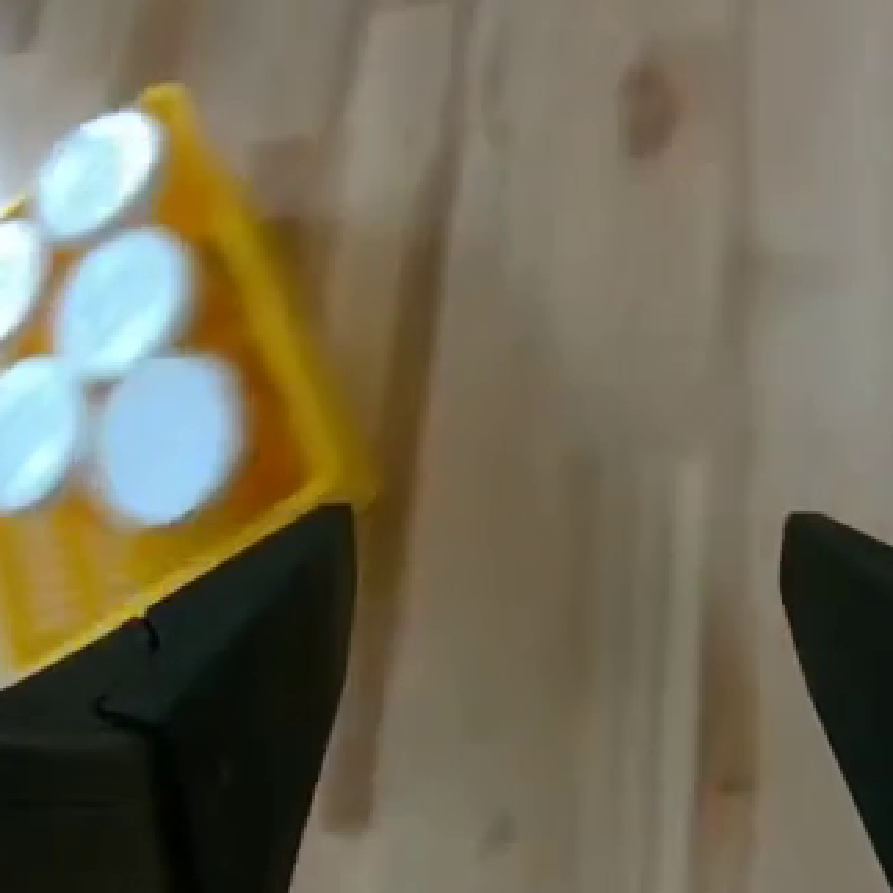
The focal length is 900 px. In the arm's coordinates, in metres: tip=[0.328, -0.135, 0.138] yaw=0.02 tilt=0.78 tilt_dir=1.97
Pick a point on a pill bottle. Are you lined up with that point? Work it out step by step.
Pill bottle: pixel (98, 178)
Spot straight below the gripper: (726, 654)
Gap right in the picture ≈ -0.162 m
Gap up in the picture ≈ 0.135 m
Picture right, in the arm's axes = (cos(yaw), sin(yaw)) = (cos(0.02), sin(0.02)) = (1.000, 0.020)
Picture up, in the arm's axes = (-sin(yaw), cos(yaw)) = (-0.020, 1.000)
Move = gap right * picture right + gap up * picture up = -0.162 * (1.000, 0.020) + 0.135 * (-0.020, 1.000) = (-0.165, 0.132) m
Goal = tip + move = (0.328, -0.135) + (-0.165, 0.132) = (0.163, -0.003) m
Distance to move = sqrt((-0.165)^2 + 0.132^2) = 0.211 m
Lined up (within 0.02 m)? 0.211 >= 0.02, so no
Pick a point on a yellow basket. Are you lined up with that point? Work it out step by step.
Yellow basket: pixel (81, 573)
Spot straight below the gripper: (726, 654)
Gap right in the picture ≈ -0.161 m
Gap up in the picture ≈ 0.021 m
Picture right, in the arm's axes = (cos(yaw), sin(yaw)) = (cos(0.02), sin(0.02)) = (1.000, 0.020)
Picture up, in the arm's axes = (-sin(yaw), cos(yaw)) = (-0.020, 1.000)
Move = gap right * picture right + gap up * picture up = -0.161 * (1.000, 0.020) + 0.021 * (-0.020, 1.000) = (-0.161, 0.018) m
Goal = tip + move = (0.328, -0.135) + (-0.161, 0.018) = (0.167, -0.117) m
Distance to move = sqrt((-0.161)^2 + 0.018^2) = 0.162 m
Lined up (within 0.02 m)? 0.162 >= 0.02, so no
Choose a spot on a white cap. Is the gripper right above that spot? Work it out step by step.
White cap: pixel (172, 413)
Spot straight below the gripper: (726, 654)
Gap right in the picture ≈ -0.126 m
Gap up in the picture ≈ 0.058 m
Picture right, in the arm's axes = (cos(yaw), sin(yaw)) = (cos(0.02), sin(0.02)) = (1.000, 0.020)
Picture up, in the arm's axes = (-sin(yaw), cos(yaw)) = (-0.020, 1.000)
Move = gap right * picture right + gap up * picture up = -0.126 * (1.000, 0.020) + 0.058 * (-0.020, 1.000) = (-0.127, 0.055) m
Goal = tip + move = (0.328, -0.135) + (-0.127, 0.055) = (0.201, -0.080) m
Distance to move = sqrt((-0.127)^2 + 0.055^2) = 0.138 m
Lined up (within 0.02 m)? 0.138 >= 0.02, so no
